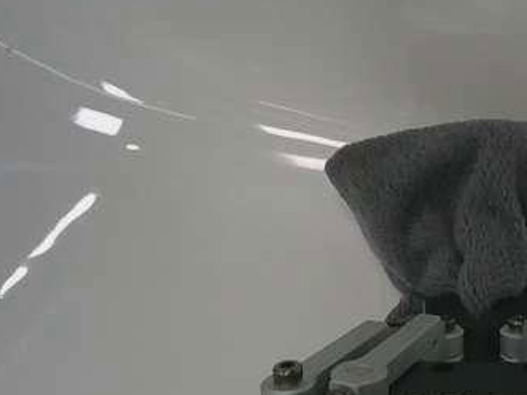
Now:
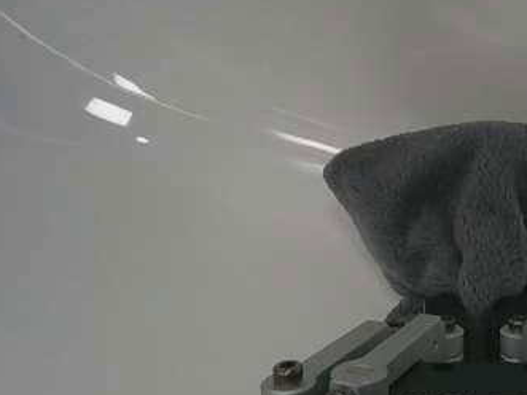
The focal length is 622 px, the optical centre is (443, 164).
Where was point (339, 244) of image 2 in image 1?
[338, 239]
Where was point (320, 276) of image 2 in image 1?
[320, 272]
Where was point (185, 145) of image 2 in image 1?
[179, 144]
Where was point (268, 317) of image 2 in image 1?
[271, 315]
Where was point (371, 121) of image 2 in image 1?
[363, 111]
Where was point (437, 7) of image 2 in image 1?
out of view
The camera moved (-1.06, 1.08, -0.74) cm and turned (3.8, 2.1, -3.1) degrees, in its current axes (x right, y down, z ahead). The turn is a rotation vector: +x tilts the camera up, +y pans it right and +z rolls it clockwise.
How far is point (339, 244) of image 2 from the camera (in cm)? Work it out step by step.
Match in image 1: (338, 239)
Lens distortion: small
With the camera's turn undone = (338, 239) rotated by (-3.8, -2.1, 3.1) degrees = (308, 275)
Shift in x = 308 - 339 = -31 px
Pixels from centre = 308 - 443 = -135 px
Depth = (focal length * move right - pixels from centre * move ahead) / shift = (622 * (-1.06) - (-135) * (-0.74)) / (-31) = (-659.32 - 99.9) / (-31) = -759.22 / (-31) = 24.5 cm
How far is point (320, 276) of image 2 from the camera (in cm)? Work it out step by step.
Match in image 1: (320, 272)
Lens distortion: small
With the camera's turn undone = (320, 272) rotated by (-3.8, -2.1, 3.1) degrees = (287, 308)
Shift in x = 287 - 320 = -33 px
Pixels from centre = 287 - 443 = -156 px
Depth = (focal length * move right - pixels from centre * move ahead) / shift = (622 * (-1.06) - (-156) * (-0.74)) / (-33) = (-659.32 - 115.44) / (-33) = -774.76 / (-33) = 23.5 cm
